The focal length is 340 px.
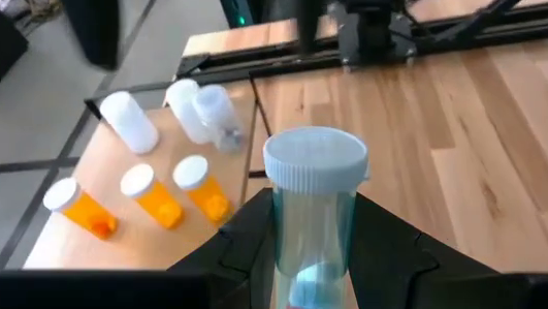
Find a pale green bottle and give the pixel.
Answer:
(310, 216)

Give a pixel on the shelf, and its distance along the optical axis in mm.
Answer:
(106, 165), 357 mm

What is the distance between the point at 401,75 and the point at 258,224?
21.01 inches

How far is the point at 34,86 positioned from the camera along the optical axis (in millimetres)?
2561

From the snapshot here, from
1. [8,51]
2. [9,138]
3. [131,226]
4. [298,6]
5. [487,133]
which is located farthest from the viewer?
[8,51]

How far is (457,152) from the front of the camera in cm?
43.3

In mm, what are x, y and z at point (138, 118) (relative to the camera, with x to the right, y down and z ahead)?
(-135, -36, 337)

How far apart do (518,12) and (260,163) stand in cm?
50.2

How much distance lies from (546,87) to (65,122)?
2.434 m

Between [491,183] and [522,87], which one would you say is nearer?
[491,183]

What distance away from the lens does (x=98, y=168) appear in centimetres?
35.8

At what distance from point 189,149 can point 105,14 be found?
268 mm

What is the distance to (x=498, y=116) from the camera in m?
0.452

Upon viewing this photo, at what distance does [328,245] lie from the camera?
0.090m

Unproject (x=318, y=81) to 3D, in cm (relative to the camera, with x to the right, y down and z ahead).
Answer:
(7.8, -12.9, 58.6)

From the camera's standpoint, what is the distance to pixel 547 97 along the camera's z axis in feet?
1.477

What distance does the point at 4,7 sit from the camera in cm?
323.2

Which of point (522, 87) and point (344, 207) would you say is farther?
point (522, 87)

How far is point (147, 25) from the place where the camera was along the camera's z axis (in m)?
2.779
